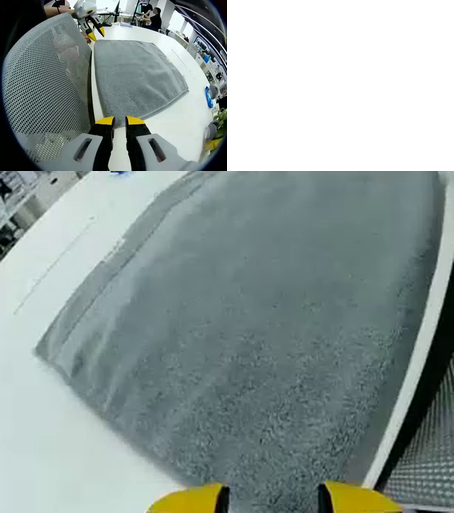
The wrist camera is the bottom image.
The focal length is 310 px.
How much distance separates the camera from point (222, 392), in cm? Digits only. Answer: 19.3
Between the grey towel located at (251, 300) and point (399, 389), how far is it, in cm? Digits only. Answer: 12.1
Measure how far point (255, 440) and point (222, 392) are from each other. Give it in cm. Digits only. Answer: 3.9
